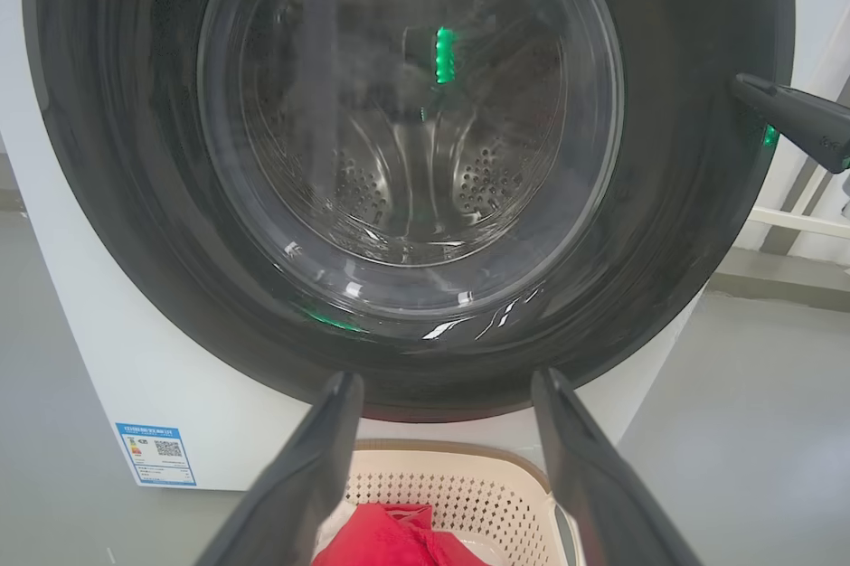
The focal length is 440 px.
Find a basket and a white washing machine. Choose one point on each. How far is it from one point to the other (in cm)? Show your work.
Basket: pixel (485, 488), depth ≈ 55.9 cm
White washing machine: pixel (412, 190), depth ≈ 40.3 cm
Difference across the image ≈ 33.4 cm
Depth difference = 55.9 − 40.3 = 15.6 cm
Distance = √(difference across the image² + depth difference²) = √(33.4² + 15.6²) = 36.9 cm
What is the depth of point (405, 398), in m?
0.43
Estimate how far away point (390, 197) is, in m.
0.41
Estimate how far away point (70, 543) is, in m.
0.51
